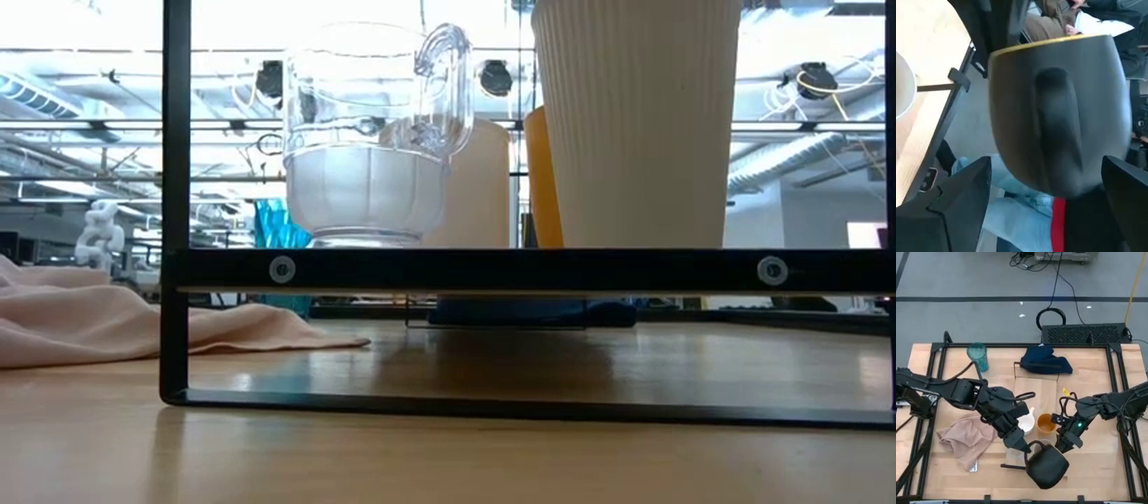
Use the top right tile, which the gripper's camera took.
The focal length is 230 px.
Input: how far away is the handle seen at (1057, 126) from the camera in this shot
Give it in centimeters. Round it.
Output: 13 cm or so.
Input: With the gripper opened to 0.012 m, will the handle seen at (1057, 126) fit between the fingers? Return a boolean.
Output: false
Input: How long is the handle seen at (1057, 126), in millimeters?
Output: About 57 mm, I think.
